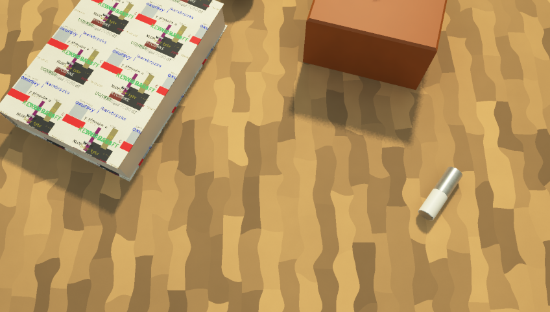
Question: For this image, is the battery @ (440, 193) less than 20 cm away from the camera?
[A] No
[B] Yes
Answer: [A]

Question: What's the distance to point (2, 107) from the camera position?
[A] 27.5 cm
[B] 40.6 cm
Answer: [B]

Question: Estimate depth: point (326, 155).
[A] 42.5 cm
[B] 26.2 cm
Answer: [A]

